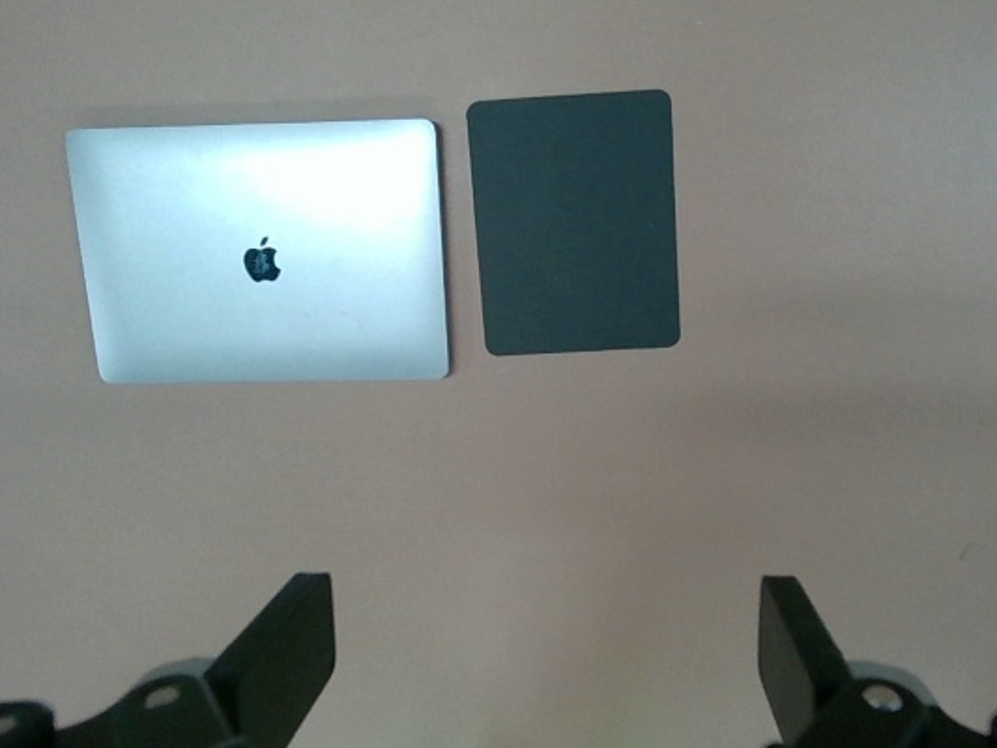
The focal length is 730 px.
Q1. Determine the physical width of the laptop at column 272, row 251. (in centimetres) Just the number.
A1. 21.1

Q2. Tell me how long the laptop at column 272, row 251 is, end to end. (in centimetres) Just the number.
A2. 30.6

